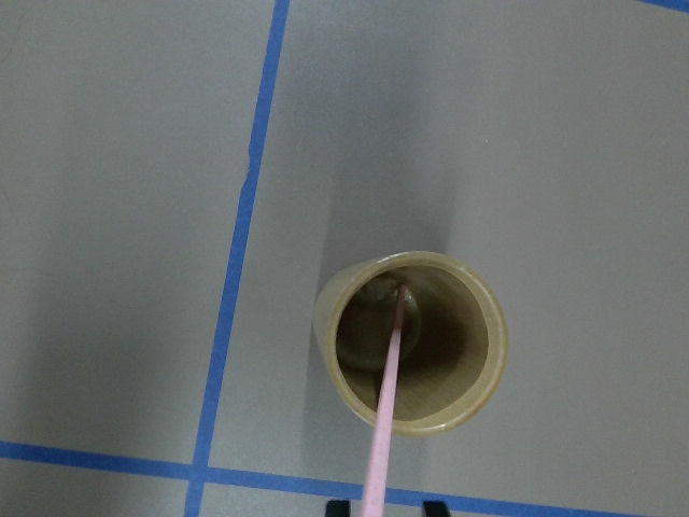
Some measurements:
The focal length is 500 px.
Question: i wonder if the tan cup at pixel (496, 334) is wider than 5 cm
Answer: Yep.

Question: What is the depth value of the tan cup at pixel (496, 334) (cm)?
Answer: About 22.5 cm from the camera.

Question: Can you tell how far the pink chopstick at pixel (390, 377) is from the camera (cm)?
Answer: 23.4 cm, roughly.

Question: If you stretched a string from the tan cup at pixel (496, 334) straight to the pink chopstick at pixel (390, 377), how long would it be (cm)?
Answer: Best guess: 5.3 cm.

